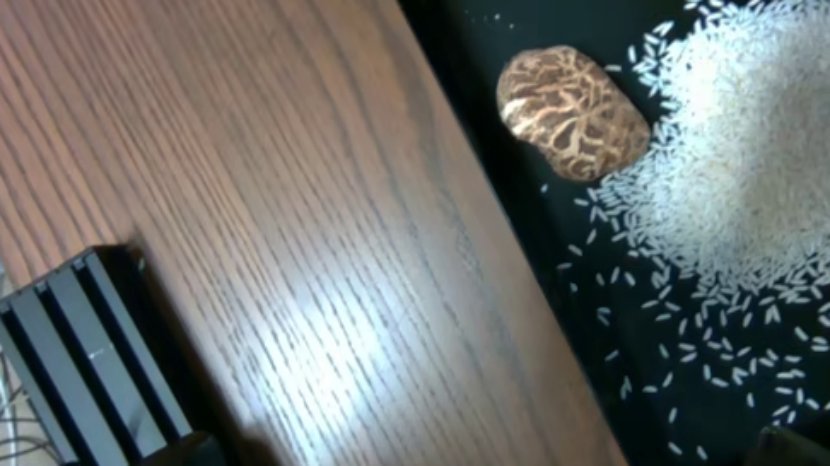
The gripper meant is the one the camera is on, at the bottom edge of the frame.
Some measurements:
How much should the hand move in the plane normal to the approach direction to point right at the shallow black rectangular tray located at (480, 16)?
left 0.1 in, up 2.5 in
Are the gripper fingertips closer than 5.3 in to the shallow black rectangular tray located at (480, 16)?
no
